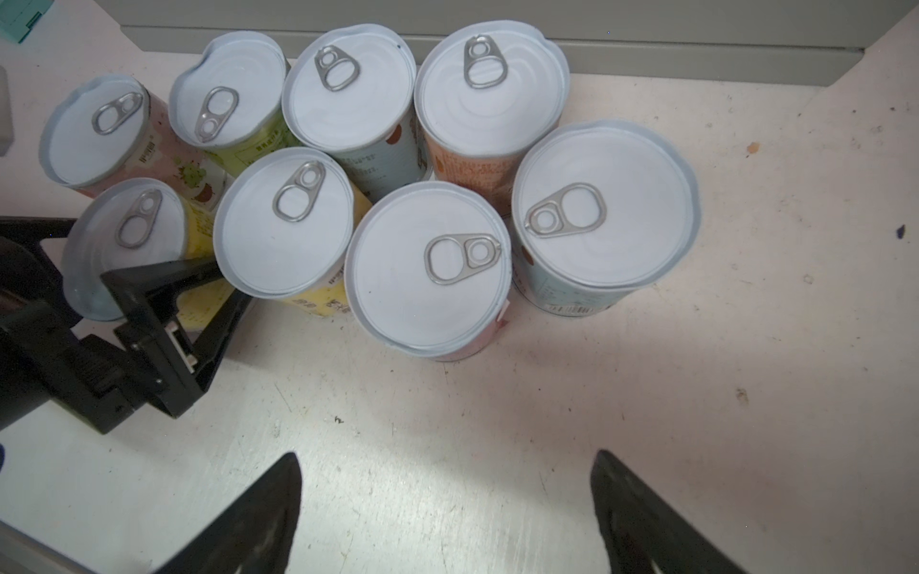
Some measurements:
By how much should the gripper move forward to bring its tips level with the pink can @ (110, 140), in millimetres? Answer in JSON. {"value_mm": 150}
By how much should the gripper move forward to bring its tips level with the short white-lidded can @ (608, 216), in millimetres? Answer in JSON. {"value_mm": 71}
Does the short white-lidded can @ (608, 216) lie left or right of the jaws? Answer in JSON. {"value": "right"}
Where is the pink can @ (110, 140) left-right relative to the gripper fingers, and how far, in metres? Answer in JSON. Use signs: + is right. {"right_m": -0.196}
